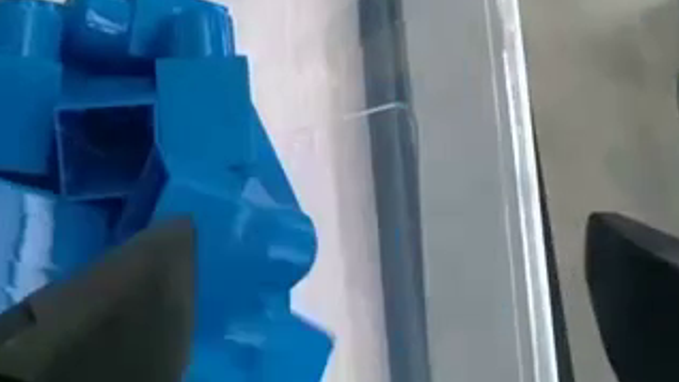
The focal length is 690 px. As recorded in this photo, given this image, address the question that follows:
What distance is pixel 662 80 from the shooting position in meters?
2.365

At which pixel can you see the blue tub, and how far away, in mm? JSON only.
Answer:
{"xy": [210, 118], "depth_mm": 231}

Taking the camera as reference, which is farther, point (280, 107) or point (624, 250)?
point (280, 107)

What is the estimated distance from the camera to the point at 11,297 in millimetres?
206

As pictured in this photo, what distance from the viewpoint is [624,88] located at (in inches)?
86.86

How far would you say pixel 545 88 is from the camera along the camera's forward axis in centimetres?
195.1

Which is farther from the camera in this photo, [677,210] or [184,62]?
[677,210]

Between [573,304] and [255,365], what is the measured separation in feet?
5.812

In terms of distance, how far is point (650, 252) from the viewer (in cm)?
8.9

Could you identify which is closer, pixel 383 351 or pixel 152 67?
pixel 152 67

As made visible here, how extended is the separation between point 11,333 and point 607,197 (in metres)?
2.129

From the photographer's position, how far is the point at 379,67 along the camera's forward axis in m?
0.413

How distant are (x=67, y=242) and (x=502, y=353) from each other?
14.7 centimetres

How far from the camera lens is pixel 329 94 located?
0.388 m

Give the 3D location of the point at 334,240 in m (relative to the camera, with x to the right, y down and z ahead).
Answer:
(-0.003, 0.025, 0.372)

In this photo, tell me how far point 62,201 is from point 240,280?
64 mm

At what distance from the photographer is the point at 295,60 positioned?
377 mm

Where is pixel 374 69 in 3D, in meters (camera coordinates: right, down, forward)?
(0.021, -0.073, 0.411)
